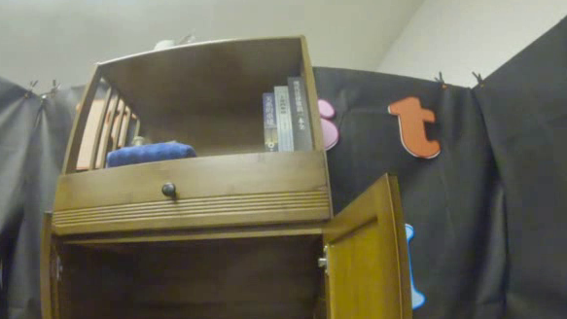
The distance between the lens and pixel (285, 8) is 94.0 inches.
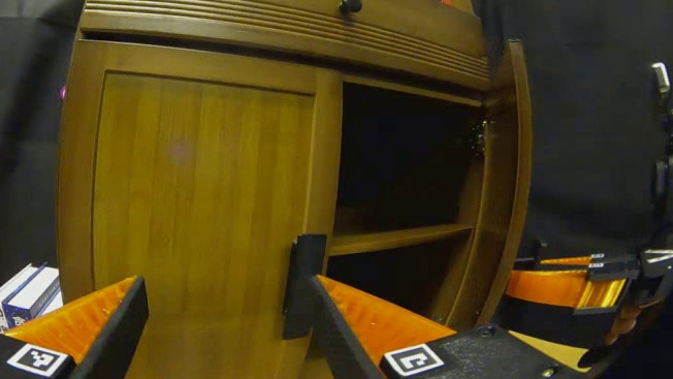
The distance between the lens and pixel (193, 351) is 11.7 inches.
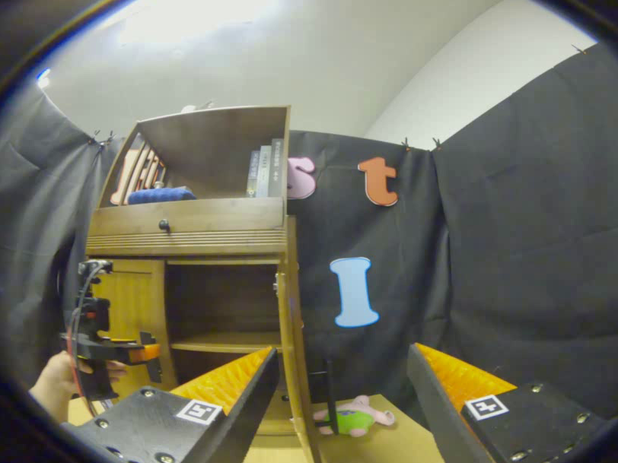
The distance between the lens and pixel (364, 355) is 32.6 inches.
